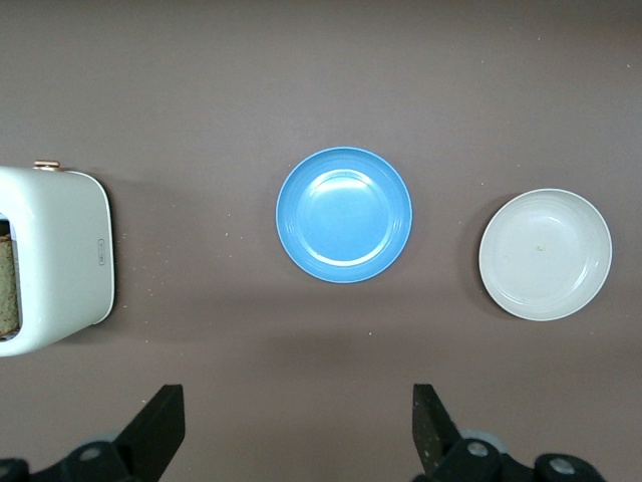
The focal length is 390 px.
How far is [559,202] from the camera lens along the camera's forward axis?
0.579 meters

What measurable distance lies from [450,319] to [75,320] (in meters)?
0.536

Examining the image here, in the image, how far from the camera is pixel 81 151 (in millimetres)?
584

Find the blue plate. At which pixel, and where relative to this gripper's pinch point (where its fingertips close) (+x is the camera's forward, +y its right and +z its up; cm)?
[344, 214], offset (42.1, 4.1, 10.9)

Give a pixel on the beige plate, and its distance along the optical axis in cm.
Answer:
[545, 254], 59.0 cm

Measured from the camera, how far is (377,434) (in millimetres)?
628

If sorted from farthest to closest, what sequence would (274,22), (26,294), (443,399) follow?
(443,399) > (274,22) > (26,294)

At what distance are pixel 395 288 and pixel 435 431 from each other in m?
0.494

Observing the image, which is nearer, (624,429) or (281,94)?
(281,94)

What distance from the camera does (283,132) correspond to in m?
0.581

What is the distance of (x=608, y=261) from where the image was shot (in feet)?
1.896

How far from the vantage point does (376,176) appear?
1.888 ft

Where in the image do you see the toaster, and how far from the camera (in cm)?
[54, 261], 46.1 cm

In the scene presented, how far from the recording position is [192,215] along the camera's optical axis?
0.594 metres

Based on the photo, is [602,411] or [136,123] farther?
[602,411]

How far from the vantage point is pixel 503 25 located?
566 mm

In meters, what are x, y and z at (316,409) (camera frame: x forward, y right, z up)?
(0.624, -0.013, -0.264)

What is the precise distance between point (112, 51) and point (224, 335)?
458 mm

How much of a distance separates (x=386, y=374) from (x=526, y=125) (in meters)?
0.437

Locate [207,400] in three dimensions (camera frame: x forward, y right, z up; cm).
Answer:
(62.3, -18.9, -24.9)
